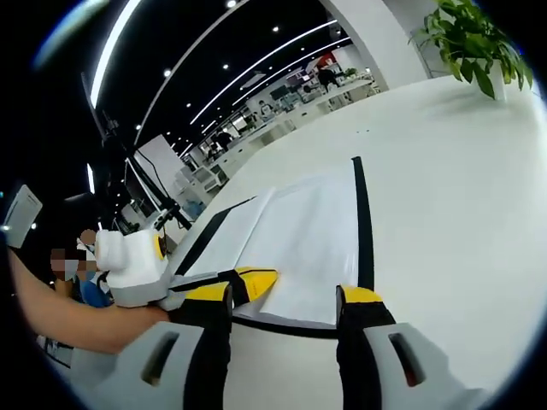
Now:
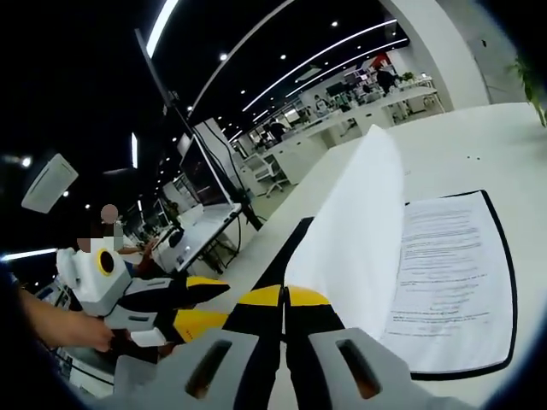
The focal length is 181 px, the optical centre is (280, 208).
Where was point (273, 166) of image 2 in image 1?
[219, 175]
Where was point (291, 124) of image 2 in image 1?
[239, 131]
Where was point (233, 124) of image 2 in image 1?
[183, 138]
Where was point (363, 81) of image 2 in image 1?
[307, 81]
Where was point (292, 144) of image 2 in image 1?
[235, 152]
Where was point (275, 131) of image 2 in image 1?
[222, 140]
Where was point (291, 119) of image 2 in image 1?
[239, 126]
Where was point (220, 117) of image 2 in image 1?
[168, 133]
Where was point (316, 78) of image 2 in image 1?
[261, 83]
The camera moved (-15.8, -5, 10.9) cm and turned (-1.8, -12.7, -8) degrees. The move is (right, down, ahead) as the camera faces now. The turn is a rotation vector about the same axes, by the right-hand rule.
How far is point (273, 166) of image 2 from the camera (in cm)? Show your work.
Match in image 1: (219, 175)
Lens distortion: small
With the camera's turn undone = (219, 175) rotated by (1.8, 12.7, 8) degrees = (266, 166)
Shift in x = 266 - 273 = -7 px, too small to triangulate
Depth by eye: about 320.6 cm
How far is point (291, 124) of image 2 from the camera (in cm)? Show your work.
Match in image 1: (239, 131)
Lens distortion: too large to triangulate
Depth by eye: about 536.3 cm
